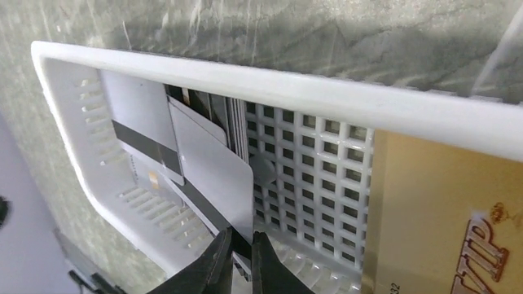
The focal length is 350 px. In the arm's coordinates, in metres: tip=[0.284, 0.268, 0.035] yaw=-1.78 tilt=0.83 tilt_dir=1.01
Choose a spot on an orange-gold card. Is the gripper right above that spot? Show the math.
Orange-gold card: at (482, 230)
Going straight down, the gripper lands at: (279, 215)
Offset right in the picture ≈ 0.075 m
Offset up in the picture ≈ 0.047 m, after correcting for the viewing angle (in raw pixels, the point is below the landing spot)
Picture right, in the arm's axes = (cos(yaw), sin(yaw)) = (cos(-1.78), sin(-1.78)) = (-0.208, -0.978)
Picture up, in the arm's axes = (-sin(yaw), cos(yaw)) = (0.978, -0.208)
Move = offset right * picture right + offset up * picture up = 0.075 * (-0.208, -0.978) + 0.047 * (0.978, -0.208) = (0.030, -0.083) m
New position = tip + move = (0.284, 0.268) + (0.030, -0.083) = (0.314, 0.185) m
Length of the move = sqrt(0.030^2 + (-0.083)^2) = 0.088 m
Lined up (within 0.02 m)? 0.088 >= 0.02, so no
